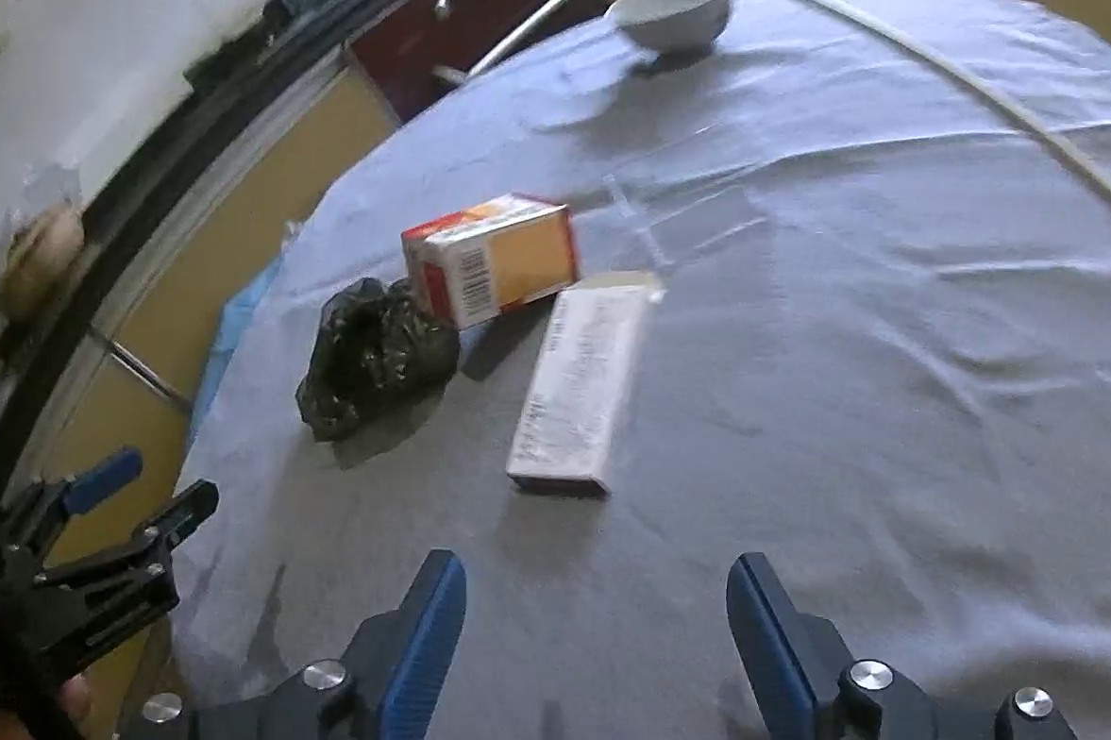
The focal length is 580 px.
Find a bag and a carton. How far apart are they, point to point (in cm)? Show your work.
Bag: at (375, 355), depth ≈ 29.4 cm
Carton: at (491, 259), depth ≈ 27.5 cm
Gap in the image plane ≈ 8.0 cm
Depth gap = 29.4 − 27.5 = 1.9 cm
Straight-line distance = √(gap in the image plane² + depth gap²) = √(8.0² + 1.9²) = 8.2 cm
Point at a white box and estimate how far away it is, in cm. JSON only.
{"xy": [583, 394], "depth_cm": 25.2}
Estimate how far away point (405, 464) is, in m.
0.298
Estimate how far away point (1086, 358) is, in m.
0.177
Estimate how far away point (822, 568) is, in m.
0.189
